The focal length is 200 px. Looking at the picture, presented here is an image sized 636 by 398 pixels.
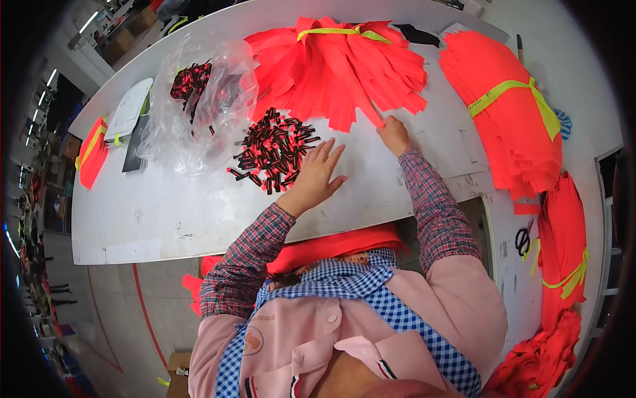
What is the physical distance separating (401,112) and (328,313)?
1.943 ft

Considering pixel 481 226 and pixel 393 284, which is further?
pixel 481 226

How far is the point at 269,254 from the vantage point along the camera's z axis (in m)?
0.37

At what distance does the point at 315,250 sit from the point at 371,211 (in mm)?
175

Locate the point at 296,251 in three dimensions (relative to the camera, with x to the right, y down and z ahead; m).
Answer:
(-0.056, 0.129, 0.515)

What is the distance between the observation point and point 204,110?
523mm

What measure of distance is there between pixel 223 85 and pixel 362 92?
45.5 centimetres

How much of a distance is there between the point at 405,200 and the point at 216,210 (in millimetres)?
522

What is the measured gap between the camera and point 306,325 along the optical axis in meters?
0.21

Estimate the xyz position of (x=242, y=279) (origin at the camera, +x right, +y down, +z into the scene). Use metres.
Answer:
(-0.135, 0.138, 0.325)

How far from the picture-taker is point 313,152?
425 mm

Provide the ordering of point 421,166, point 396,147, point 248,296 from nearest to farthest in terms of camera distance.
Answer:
point 248,296 → point 421,166 → point 396,147

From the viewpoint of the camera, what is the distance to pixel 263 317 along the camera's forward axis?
8.49 inches

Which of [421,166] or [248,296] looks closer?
[248,296]

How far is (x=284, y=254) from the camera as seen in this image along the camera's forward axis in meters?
0.51

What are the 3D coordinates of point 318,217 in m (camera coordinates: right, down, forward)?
(0.000, 0.041, 0.515)

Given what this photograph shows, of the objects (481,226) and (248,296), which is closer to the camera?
(248,296)

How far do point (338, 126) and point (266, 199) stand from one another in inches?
11.31

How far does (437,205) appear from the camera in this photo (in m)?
0.34

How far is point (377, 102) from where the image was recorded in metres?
0.57

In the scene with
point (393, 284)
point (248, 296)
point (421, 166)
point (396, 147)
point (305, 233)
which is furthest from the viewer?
point (305, 233)

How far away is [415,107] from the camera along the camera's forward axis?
1.842 ft

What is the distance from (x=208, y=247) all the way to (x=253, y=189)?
21.1 centimetres
